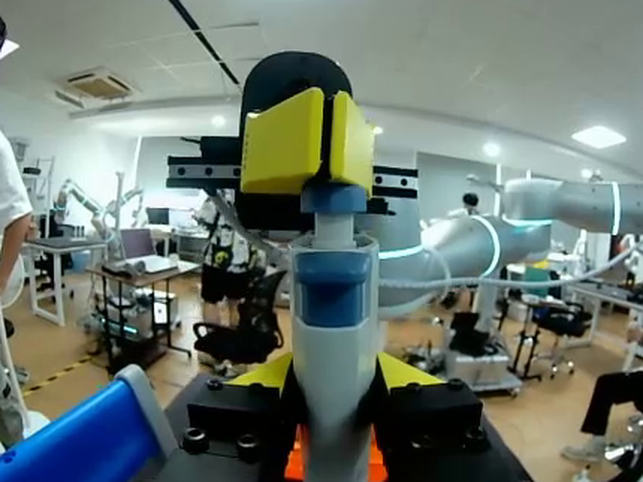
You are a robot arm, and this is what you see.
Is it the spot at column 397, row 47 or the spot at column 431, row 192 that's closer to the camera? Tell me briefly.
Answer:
Going with the spot at column 397, row 47.
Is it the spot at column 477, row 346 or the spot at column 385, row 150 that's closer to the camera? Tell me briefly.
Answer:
Going with the spot at column 477, row 346.
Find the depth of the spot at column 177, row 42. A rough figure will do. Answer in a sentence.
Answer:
The spot at column 177, row 42 sits about 2.2 metres away.
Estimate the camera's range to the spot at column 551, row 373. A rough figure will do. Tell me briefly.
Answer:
Roughly 2.2 metres from the viewpoint.
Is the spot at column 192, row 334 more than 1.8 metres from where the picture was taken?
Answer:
Yep.
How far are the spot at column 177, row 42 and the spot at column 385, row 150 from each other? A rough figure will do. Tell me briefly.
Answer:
Close to 3.9 metres.
